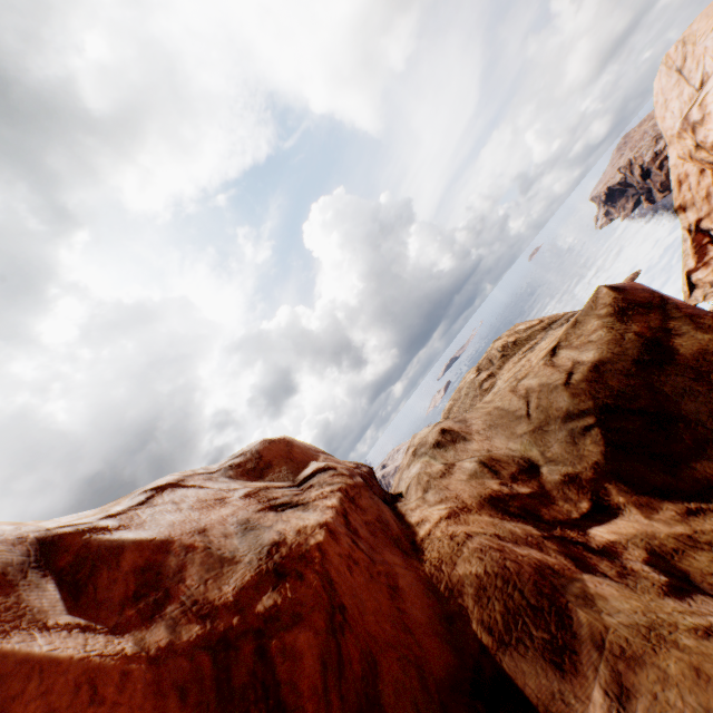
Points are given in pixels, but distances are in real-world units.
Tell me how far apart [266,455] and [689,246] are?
76.3 meters

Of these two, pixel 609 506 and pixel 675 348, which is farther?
pixel 675 348

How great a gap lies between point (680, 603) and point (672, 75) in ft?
242

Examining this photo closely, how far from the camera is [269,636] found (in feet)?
9.44

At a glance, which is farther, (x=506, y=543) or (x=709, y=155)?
(x=709, y=155)

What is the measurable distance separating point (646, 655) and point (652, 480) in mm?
3281

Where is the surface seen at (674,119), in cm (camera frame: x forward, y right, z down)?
(5175, 4617, -3437)

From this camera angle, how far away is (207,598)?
336 cm

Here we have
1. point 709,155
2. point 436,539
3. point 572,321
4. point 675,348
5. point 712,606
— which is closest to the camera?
point 712,606

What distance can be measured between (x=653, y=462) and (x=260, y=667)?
5.88 metres

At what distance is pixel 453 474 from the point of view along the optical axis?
286 inches

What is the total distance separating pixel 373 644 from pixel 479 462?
14.5 ft

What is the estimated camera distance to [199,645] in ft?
9.34

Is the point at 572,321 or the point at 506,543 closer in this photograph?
the point at 506,543

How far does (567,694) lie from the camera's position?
2.97m

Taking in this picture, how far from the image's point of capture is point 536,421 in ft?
24.2

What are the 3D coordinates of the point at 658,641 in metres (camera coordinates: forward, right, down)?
(2.90, 2.46, 2.31)

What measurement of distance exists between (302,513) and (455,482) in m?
3.18

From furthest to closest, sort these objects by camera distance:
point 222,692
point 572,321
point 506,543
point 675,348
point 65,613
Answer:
1. point 572,321
2. point 675,348
3. point 506,543
4. point 65,613
5. point 222,692

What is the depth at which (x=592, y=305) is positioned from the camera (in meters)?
7.67

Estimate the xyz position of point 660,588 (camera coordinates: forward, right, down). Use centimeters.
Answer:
(368, 313, 240)

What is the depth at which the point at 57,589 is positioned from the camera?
125 inches

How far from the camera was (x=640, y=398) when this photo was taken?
5.89 meters
